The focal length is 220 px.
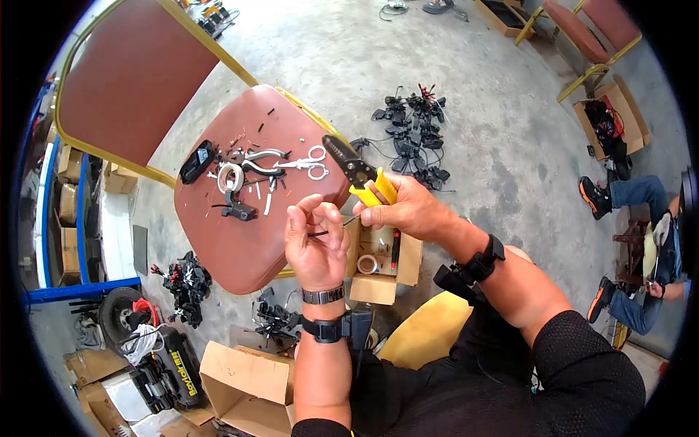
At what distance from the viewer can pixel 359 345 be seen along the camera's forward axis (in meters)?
0.303

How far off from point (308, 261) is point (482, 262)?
0.225 metres

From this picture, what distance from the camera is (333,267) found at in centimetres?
30.0

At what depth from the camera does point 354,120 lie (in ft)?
2.722

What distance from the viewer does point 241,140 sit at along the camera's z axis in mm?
403

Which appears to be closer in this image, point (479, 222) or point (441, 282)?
point (441, 282)

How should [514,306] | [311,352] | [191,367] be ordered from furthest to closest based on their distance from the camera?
[191,367] → [311,352] → [514,306]

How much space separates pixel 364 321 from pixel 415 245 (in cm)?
39.9

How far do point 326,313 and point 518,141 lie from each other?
99.3 cm

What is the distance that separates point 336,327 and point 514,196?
0.850 metres

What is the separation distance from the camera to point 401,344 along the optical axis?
1.657 ft

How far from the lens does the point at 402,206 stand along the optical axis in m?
0.278

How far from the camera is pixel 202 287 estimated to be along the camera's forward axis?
850mm

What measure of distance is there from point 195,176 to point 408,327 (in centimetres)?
64.8

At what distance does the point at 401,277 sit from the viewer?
2.240ft

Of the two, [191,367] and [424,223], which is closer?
[424,223]

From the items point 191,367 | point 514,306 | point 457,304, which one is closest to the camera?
point 514,306

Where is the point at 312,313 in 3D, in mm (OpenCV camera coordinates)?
(-59, 127, 291)

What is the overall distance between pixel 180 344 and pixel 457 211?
5.000ft

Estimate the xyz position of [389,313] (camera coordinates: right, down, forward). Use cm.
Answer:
(12.7, 34.1, 78.3)

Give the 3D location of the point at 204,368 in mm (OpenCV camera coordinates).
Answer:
(-572, 554, 565)

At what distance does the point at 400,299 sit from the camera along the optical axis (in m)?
0.774
